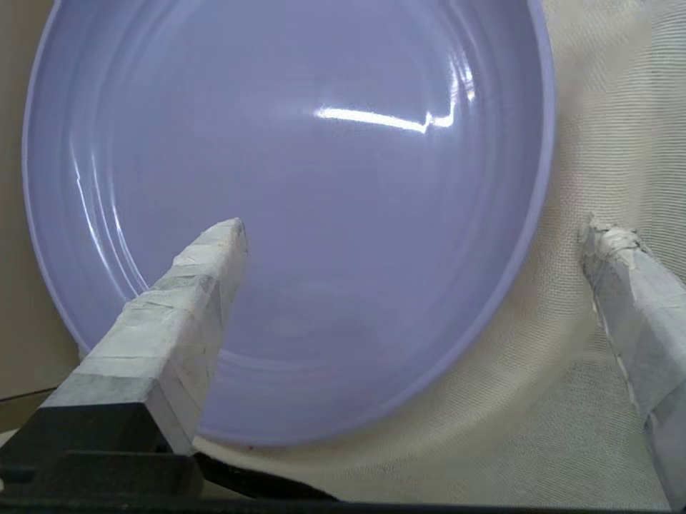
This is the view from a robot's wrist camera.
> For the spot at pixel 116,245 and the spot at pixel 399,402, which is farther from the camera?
spot at pixel 116,245
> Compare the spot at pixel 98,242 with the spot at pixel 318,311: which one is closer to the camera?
spot at pixel 318,311
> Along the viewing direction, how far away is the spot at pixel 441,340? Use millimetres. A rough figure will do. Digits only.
127
